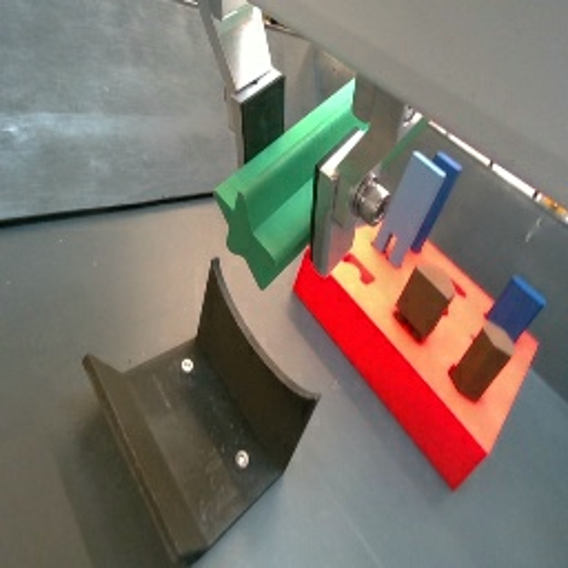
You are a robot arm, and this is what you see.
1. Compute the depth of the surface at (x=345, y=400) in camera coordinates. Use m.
approx. 0.343 metres
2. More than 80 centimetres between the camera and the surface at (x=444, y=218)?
no
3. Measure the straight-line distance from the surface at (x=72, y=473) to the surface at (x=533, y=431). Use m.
approx. 0.487 metres
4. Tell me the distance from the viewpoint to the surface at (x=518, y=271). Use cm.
approx. 50.9 centimetres
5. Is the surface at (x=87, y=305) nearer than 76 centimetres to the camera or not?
yes
